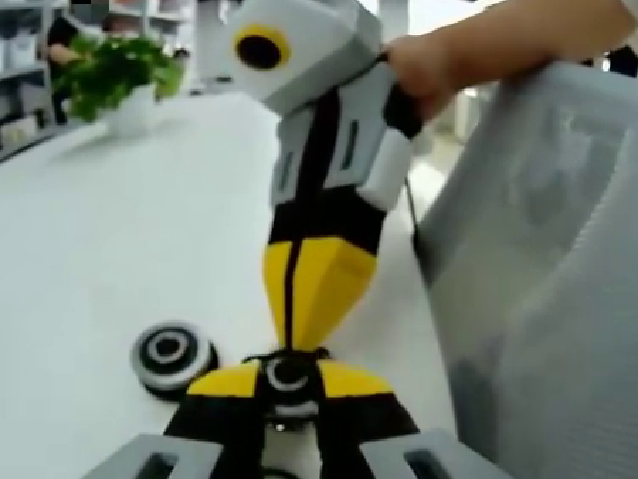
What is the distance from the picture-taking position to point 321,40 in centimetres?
11.2

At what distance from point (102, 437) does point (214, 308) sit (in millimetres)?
107

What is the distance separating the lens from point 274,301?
13.0 centimetres

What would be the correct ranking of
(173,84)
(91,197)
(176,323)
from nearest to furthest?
(176,323) → (91,197) → (173,84)

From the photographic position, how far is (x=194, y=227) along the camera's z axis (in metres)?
0.26

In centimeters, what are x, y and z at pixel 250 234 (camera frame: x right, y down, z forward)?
(-5.9, -0.4, 25.4)

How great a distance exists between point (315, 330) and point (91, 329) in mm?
150

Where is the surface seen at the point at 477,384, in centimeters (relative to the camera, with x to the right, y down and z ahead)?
(10.4, 9.3, 15.8)

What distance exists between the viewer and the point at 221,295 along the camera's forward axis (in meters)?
0.19

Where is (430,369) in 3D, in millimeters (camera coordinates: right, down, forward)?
(62, 71, 146)

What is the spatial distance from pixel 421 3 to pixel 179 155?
5.05 meters

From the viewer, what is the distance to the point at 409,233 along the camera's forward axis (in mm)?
266

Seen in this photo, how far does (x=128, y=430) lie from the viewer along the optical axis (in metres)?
0.10

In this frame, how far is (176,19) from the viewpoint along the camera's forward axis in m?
2.79

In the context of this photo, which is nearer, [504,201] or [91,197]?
[504,201]

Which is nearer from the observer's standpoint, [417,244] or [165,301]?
[165,301]

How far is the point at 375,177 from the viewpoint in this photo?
4.36 inches

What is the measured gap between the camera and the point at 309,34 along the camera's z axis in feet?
0.36

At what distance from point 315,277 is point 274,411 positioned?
5.8cm

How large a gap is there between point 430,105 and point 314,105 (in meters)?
0.09

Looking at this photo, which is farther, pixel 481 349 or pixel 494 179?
pixel 494 179

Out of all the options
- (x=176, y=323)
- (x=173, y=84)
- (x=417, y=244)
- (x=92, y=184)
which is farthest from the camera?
(x=173, y=84)

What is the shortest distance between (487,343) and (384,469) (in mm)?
154
